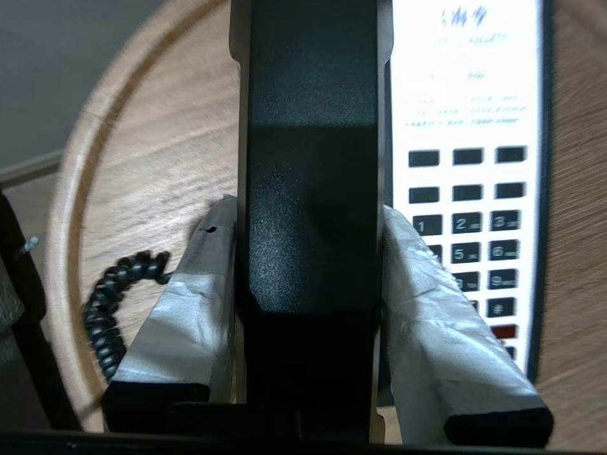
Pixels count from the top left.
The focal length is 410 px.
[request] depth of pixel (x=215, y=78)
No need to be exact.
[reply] Close to 23 cm.
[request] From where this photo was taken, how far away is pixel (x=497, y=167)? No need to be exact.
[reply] Looks like 22 cm.
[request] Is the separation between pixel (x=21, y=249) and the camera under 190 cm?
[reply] yes
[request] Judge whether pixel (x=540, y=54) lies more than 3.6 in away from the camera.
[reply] yes
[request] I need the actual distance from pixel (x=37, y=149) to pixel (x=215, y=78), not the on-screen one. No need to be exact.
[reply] Somewhere around 60 cm.
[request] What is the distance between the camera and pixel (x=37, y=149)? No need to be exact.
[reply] Roughly 67 cm.
